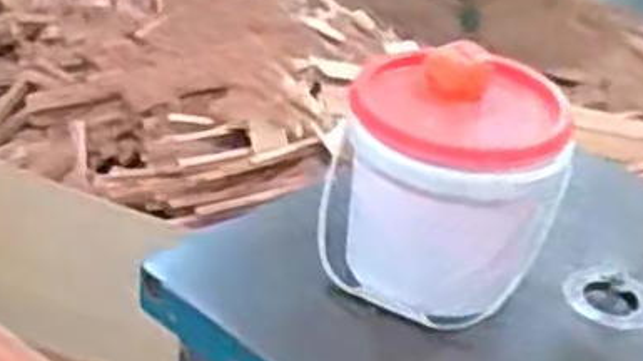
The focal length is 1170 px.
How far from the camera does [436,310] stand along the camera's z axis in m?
1.115

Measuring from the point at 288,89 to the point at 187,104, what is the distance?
0.221 meters

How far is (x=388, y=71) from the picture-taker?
1.152 m

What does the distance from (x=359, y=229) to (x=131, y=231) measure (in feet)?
3.679

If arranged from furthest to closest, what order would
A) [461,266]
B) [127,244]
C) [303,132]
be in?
[303,132] > [127,244] > [461,266]

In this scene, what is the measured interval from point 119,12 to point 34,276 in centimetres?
75.6

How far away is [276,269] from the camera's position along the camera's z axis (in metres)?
1.203

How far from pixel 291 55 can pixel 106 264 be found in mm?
720

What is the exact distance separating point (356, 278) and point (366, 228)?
56mm

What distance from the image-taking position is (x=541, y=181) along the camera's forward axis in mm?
1047

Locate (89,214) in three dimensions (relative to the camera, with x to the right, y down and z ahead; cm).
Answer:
(-44.3, 6.5, 221.2)

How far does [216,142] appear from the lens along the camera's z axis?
242.5cm

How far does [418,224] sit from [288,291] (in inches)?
6.71

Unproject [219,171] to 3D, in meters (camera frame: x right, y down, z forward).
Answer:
(-0.202, -0.018, 2.317)

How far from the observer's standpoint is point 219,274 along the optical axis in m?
1.216

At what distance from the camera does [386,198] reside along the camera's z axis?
1.104m

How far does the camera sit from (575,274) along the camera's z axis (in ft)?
4.003

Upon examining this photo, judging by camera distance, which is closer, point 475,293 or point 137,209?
point 475,293

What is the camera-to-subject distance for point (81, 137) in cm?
251.4

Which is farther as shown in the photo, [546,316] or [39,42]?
[39,42]

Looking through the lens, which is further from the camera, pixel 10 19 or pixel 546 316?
pixel 10 19

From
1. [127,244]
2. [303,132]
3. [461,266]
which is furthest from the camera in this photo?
[303,132]

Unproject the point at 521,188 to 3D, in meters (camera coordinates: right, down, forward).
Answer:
(0.176, 0.007, 1.051)
